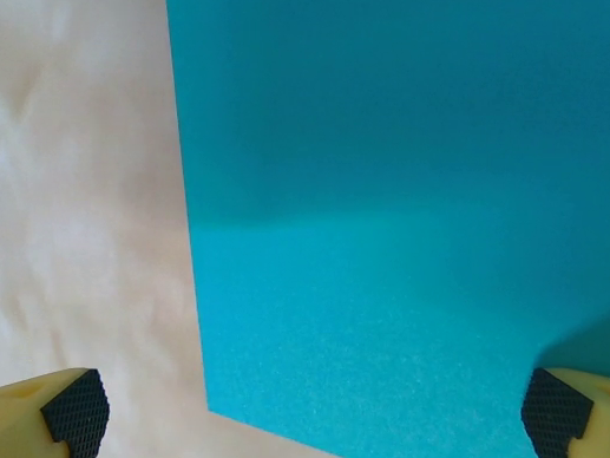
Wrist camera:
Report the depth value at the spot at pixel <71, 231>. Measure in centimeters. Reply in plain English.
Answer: From where the picture was taken, the spot at pixel <71, 231> is about 14cm away.
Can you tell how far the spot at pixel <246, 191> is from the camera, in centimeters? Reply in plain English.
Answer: The spot at pixel <246, 191> appears at a camera distance of 11cm.
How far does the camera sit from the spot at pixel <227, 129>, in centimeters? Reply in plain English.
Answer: From where the picture was taken, the spot at pixel <227, 129> is about 11cm away.
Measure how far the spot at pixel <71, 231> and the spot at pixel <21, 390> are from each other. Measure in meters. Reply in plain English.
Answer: The spot at pixel <71, 231> and the spot at pixel <21, 390> are 0.07m apart.
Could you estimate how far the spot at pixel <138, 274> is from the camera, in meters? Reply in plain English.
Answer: The distance from the camera to the spot at pixel <138, 274> is 0.13m.
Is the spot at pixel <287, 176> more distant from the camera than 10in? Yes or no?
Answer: no
